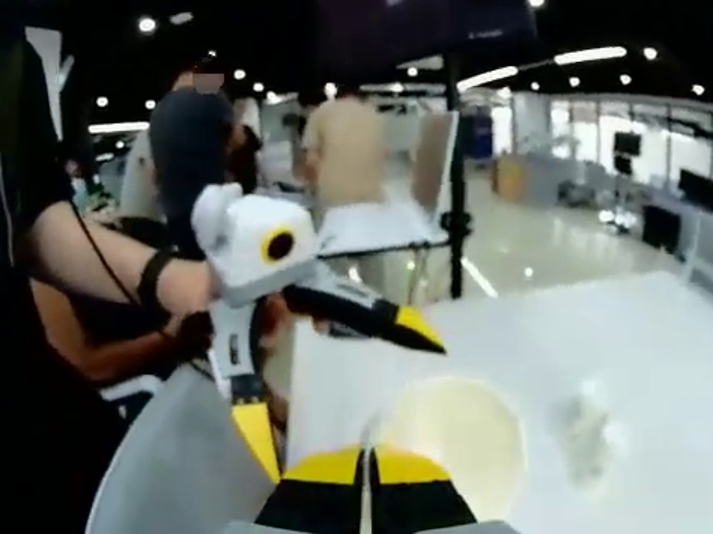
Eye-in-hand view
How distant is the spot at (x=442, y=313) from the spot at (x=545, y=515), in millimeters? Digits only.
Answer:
459
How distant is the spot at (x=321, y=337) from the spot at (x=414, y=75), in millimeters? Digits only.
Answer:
5953
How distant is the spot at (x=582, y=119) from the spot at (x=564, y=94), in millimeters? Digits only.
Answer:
534
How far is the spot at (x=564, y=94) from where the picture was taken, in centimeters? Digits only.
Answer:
402.2
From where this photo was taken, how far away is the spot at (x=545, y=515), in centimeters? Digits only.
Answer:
22.8
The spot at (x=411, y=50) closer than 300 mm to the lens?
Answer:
no
